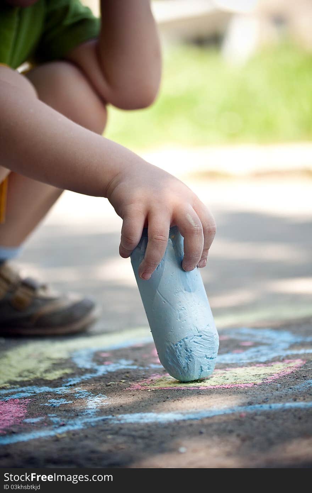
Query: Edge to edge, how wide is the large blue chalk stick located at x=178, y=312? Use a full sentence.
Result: Side to side, the width of the large blue chalk stick located at x=178, y=312 is about 3.9 centimetres.
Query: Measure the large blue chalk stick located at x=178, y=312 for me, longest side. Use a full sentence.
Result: Measured end to end, the large blue chalk stick located at x=178, y=312 is approximately 10.0 centimetres.
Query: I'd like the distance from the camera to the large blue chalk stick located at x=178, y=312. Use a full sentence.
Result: The estimated depth of the large blue chalk stick located at x=178, y=312 from the camera is 56.2 centimetres.
